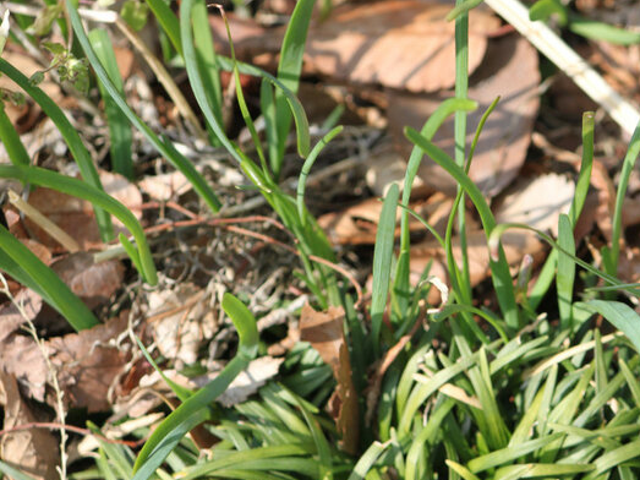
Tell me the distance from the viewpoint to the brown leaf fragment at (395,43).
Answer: 35.5 centimetres
